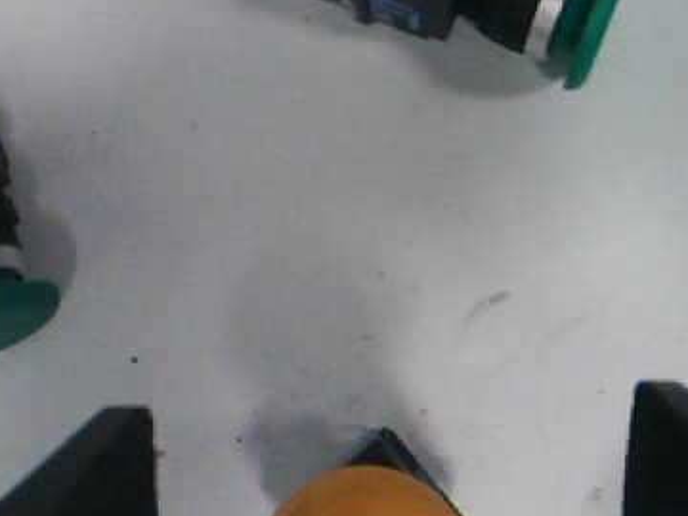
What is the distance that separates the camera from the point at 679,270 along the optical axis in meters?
0.244

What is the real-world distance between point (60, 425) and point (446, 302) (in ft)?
0.332

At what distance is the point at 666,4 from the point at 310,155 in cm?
10.8

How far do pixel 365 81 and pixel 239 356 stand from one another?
3.16 inches

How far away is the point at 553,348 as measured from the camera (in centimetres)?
24.3

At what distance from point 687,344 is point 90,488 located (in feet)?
0.600

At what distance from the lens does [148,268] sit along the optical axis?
24.9 cm

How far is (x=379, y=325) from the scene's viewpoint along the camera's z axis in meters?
0.246

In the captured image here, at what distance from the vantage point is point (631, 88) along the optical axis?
0.820 ft

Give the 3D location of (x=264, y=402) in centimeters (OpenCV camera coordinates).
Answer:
(-2.0, 3.6, 24.4)

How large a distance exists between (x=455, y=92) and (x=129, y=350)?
10.9 centimetres

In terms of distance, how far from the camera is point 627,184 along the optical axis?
247 millimetres

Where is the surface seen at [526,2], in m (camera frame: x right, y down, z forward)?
(0.045, -0.063, 0.226)

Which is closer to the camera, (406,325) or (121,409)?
(121,409)

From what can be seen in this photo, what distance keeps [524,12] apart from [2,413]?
0.164m

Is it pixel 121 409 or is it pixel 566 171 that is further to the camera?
pixel 566 171

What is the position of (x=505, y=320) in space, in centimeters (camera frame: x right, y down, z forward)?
(4.2, 1.6, 24.4)

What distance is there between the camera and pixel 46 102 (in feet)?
0.839

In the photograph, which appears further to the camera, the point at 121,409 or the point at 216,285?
the point at 216,285

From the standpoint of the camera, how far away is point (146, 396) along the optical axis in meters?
0.245

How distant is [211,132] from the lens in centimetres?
25.3
